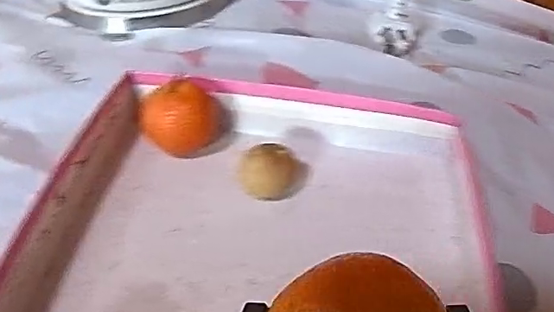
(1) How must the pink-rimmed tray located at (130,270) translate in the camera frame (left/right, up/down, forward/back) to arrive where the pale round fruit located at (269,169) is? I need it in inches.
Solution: Right 2.2 inches, up 1.7 inches and forward 1.3 inches.
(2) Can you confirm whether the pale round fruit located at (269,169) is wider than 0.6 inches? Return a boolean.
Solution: True
